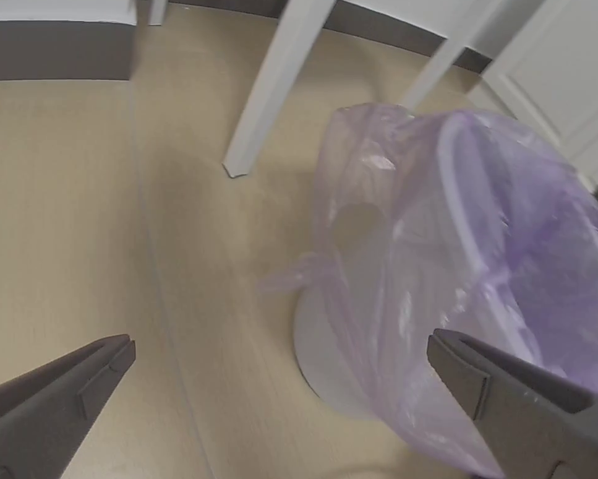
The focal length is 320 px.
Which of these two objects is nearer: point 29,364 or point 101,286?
point 29,364

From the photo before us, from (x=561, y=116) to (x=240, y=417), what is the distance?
1.066m

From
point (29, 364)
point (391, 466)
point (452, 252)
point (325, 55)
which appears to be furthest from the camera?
point (325, 55)

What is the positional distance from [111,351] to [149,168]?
12.53 inches

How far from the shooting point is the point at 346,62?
0.703 meters

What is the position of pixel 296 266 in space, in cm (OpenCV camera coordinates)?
(-0.3, 3.1, 37.6)

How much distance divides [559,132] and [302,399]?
0.992m

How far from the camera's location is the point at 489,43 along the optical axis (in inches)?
40.40

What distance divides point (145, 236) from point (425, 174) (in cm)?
27.9

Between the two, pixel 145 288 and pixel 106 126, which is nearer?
pixel 145 288

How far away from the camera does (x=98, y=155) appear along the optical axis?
0.328m

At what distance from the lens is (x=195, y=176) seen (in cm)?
37.7

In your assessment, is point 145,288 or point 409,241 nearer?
point 409,241

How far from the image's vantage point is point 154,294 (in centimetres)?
29.9

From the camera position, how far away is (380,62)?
0.792 meters

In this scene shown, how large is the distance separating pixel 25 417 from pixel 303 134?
0.506m

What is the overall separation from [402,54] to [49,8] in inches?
38.78

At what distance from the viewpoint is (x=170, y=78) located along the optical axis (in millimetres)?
432

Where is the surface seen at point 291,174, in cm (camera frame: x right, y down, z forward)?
(-1.0, -9.2, 45.0)

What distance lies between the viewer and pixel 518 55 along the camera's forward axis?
0.779 metres

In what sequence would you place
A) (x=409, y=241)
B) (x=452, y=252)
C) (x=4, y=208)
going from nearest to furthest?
(x=452, y=252), (x=409, y=241), (x=4, y=208)

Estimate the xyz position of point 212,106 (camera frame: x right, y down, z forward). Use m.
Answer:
(-0.130, -0.199, 0.443)

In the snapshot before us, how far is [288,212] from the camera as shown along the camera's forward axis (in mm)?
417
